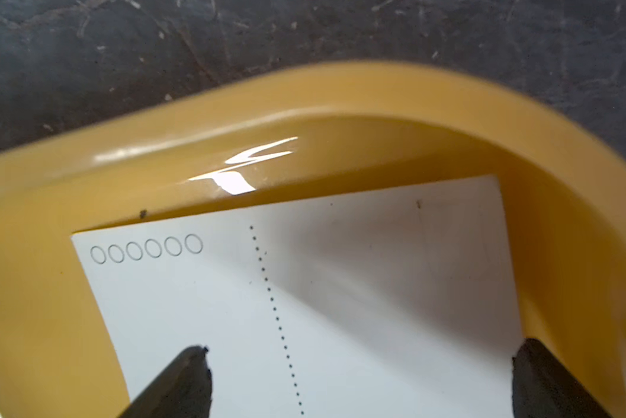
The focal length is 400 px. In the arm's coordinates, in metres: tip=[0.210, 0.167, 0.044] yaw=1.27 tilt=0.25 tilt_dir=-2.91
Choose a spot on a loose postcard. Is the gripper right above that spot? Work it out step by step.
Loose postcard: pixel (349, 300)
Where the gripper would land: (370, 304)
Error right in the image: about -0.007 m
Error up in the image: about 0.001 m
Image right, in the arm's axes = (cos(yaw), sin(yaw)) = (cos(1.27), sin(1.27)) = (0.296, 0.955)
Image up, in the arm's axes = (-sin(yaw), cos(yaw)) = (-0.955, 0.296)
Move = error right * image right + error up * image up = -0.007 * (0.296, 0.955) + 0.001 * (-0.955, 0.296) = (-0.003, -0.006) m
New position = tip + move = (0.210, 0.167) + (-0.003, -0.006) = (0.207, 0.161) m
Length of the move = sqrt((-0.003)^2 + (-0.006)^2) = 0.007 m
Lined up (within 0.02 m)? 0.007 < 0.02, so yes
